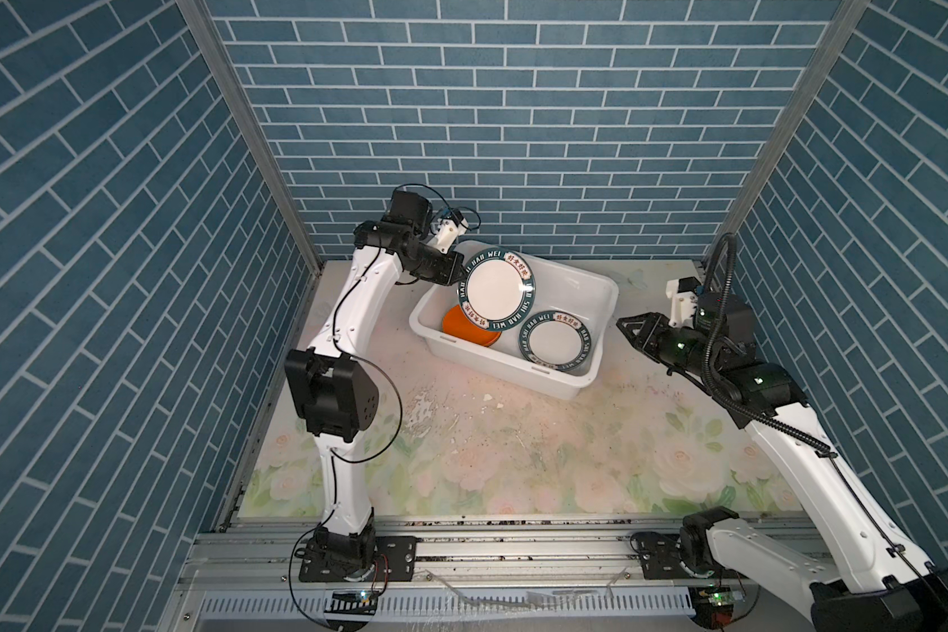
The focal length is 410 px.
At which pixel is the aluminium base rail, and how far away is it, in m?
(456, 554), 0.765 m
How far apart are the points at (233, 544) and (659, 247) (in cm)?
123.6
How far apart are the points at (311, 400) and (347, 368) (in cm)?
7.8
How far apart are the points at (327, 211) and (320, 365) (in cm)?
71.0
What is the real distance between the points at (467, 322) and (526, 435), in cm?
28.1
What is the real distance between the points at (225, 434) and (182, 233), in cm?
41.2
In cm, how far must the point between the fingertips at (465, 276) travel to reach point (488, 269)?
5.1
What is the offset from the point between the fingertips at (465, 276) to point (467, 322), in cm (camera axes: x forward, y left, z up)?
-0.1, -0.4, -9.6
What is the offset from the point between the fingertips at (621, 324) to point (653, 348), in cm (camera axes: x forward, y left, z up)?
-9.6, -2.2, -3.3
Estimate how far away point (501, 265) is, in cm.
90.6
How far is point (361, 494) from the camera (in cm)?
64.7
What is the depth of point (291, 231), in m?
1.151
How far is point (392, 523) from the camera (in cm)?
81.6
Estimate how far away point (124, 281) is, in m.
0.624
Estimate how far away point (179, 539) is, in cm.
73.0
